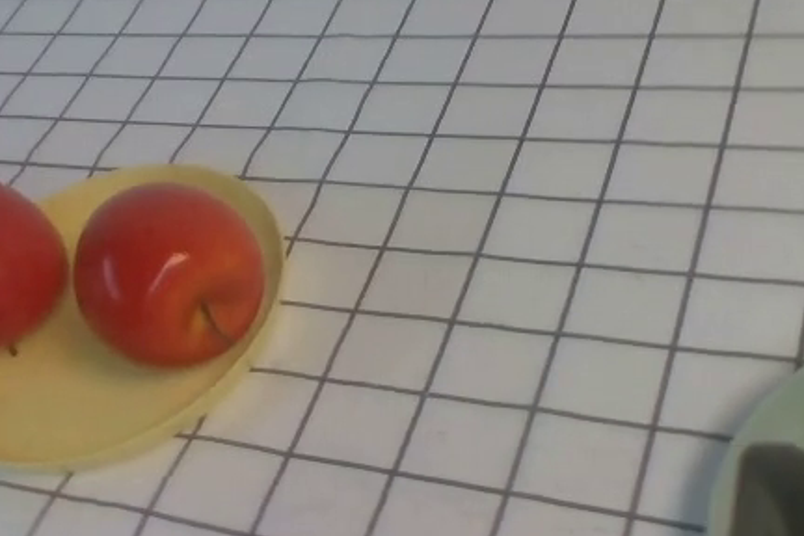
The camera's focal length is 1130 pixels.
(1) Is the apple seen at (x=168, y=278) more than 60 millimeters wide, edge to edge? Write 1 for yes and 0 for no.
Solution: 1
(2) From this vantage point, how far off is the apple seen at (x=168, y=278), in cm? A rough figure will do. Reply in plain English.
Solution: The apple seen at (x=168, y=278) appears at a camera distance of 48 centimeters.
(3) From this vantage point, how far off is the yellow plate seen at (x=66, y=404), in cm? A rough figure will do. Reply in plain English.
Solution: The camera is separated from the yellow plate seen at (x=66, y=404) by 55 centimeters.
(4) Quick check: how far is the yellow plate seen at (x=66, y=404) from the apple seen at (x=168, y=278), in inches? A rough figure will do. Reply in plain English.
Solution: Going straight from the yellow plate seen at (x=66, y=404) to the apple seen at (x=168, y=278) covers 4 inches.
